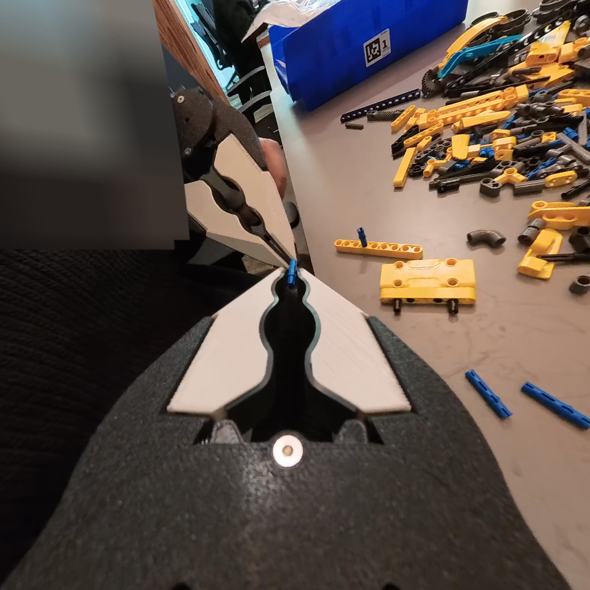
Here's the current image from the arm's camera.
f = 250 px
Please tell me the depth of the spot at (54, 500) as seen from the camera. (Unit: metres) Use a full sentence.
The distance between the lens and the spot at (54, 500) is 0.119 m.
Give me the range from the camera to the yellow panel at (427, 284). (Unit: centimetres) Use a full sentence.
From the lens, the yellow panel at (427, 284) is about 16.3 cm away.
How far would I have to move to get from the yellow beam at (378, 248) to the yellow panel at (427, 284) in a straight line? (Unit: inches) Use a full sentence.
The distance of the yellow beam at (378, 248) from the yellow panel at (427, 284) is about 2.0 in.
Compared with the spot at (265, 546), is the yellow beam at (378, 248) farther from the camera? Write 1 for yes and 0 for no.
1
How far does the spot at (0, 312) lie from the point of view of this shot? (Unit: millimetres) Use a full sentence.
The range from the camera to the spot at (0, 312) is 126 mm.
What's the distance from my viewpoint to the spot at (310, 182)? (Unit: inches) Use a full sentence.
The range from the camera to the spot at (310, 182) is 12.1 in.
